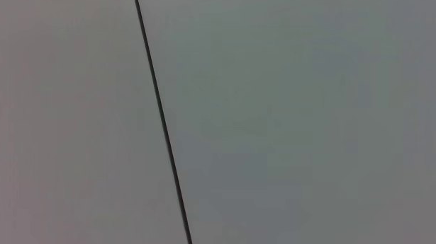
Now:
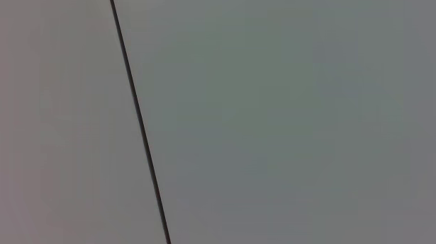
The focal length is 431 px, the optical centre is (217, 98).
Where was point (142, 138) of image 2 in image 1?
[175, 188]
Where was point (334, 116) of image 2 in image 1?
[366, 167]
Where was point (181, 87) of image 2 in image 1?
[212, 137]
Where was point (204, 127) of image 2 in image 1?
[235, 178]
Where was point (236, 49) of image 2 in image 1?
[266, 100]
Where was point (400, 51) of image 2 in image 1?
[431, 102]
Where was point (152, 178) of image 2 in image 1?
[184, 229]
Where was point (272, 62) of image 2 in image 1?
[302, 113]
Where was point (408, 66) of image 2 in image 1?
out of view
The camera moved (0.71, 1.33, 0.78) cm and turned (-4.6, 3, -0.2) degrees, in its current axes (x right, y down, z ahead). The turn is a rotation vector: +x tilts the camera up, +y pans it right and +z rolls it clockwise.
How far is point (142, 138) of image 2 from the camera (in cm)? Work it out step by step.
Match in image 1: (175, 188)
Lens distortion: small
Without the rotation = (175, 188) rotated by (4.6, -3, 0.2) degrees = (153, 153)
Disparity in y = 153 - 138 = 15 px
Pixels from centre = 153 - 98 = 55 px
Depth = (focal length * move down - pixels from centre * move ahead) / disparity = (431 * 1.33 - 55 * 0.78) / 15 = (573.23 - 42.9) / 15 = 530.33 / 15 = 35.4 cm
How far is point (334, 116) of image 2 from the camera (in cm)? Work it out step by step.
Match in image 1: (366, 167)
Lens distortion: small
Without the rotation = (366, 167) rotated by (4.6, -3, 0.2) degrees = (340, 132)
Disparity in y = 132 - 116 = 16 px
Pixels from centre = 132 - 98 = 34 px
Depth = (focal length * move down - pixels from centre * move ahead) / disparity = (431 * 1.33 - 34 * 0.78) / 16 = (573.23 - 26.52) / 16 = 546.71 / 16 = 34.2 cm
